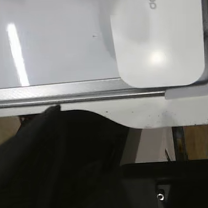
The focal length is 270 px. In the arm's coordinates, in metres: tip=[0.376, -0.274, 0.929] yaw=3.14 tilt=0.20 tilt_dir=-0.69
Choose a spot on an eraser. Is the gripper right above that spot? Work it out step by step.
Eraser: pixel (159, 26)
Going straight down, the gripper lands at: (150, 71)
Gap right in the image ≈ 0.006 m
Gap up in the image ≈ 0.032 m
Image right, in the arm's axes = (cos(yaw), sin(yaw)) = (cos(3.14), sin(3.14)) = (-1.000, 0.002)
Image up, in the arm's axes = (-sin(yaw), cos(yaw)) = (-0.002, -1.000)
Move = gap right × image right + gap up × image up = 0.006 × (-1.000, 0.002) + 0.032 × (-0.002, -1.000) = (-0.006, -0.032) m
Target = tip + move = (0.376, -0.274) + (-0.006, -0.032) = (0.370, -0.306) m
Distance to move = √((-0.006)² + (-0.032)²) = 0.033 m
Lined up (within 0.02 m)? 0.033 ≥ 0.02, so no
